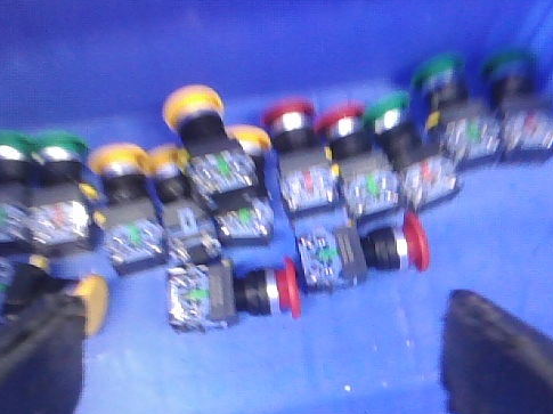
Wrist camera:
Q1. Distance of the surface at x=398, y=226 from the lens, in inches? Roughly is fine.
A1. 14

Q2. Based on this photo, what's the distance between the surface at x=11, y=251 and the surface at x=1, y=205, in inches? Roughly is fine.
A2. 1

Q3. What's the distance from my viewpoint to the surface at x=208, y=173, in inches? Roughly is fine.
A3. 13

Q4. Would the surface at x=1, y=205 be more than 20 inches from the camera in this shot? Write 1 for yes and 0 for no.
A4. 0

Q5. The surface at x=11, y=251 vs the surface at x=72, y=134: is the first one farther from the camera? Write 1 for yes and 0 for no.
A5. 0

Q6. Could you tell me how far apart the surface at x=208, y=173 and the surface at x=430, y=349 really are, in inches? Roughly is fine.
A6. 7

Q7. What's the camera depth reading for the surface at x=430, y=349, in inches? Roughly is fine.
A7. 13

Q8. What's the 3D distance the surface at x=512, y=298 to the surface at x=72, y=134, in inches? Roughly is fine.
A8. 12

